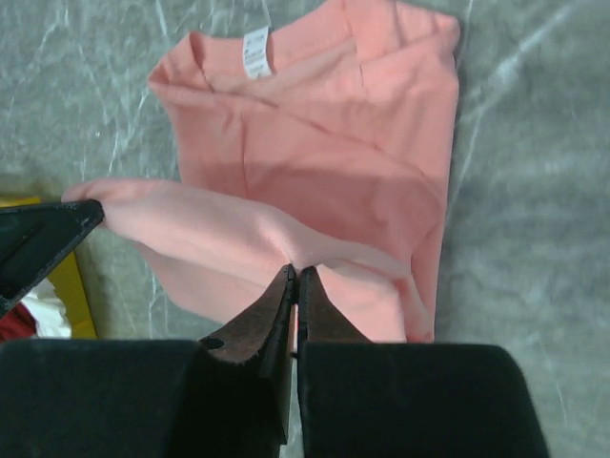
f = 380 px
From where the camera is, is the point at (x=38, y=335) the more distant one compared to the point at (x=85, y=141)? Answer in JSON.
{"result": true}
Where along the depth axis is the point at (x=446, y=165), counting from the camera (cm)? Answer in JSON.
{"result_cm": 23.8}
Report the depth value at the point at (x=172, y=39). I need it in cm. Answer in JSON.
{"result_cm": 32.7}
